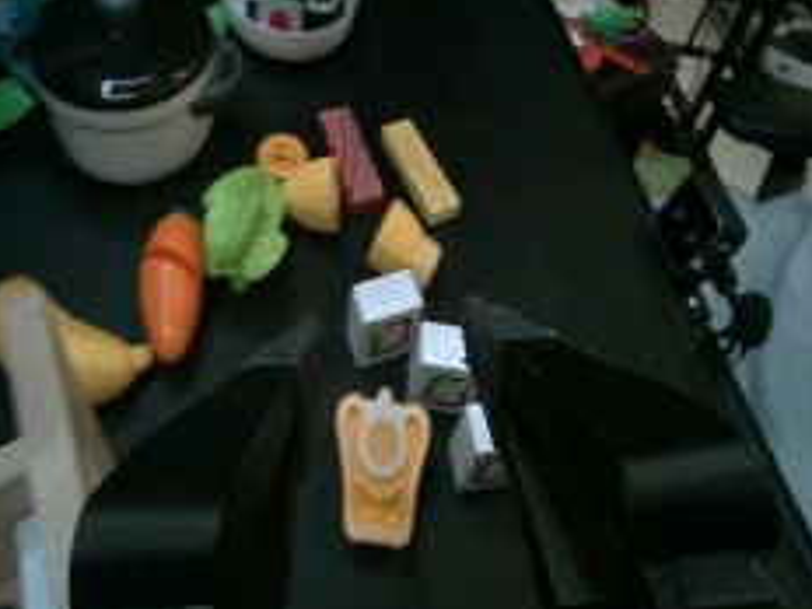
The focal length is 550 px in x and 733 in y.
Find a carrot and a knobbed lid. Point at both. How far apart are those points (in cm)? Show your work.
Carrot: at (173, 271), depth ~ 30.7 cm
Knobbed lid: at (99, 43), depth ~ 33.1 cm
Gap across the image ~ 11.7 cm
Depth gap = 33.1 - 30.7 = 2.4 cm
Total distance = sqrt(gap across the image**2 + depth gap**2) = sqrt(11.7**2 + 2.4**2) = 11.9 cm
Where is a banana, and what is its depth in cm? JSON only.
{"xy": [103, 365], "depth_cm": 27.6}
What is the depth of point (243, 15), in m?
0.444
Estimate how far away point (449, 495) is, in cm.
30.0
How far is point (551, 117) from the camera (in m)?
0.484
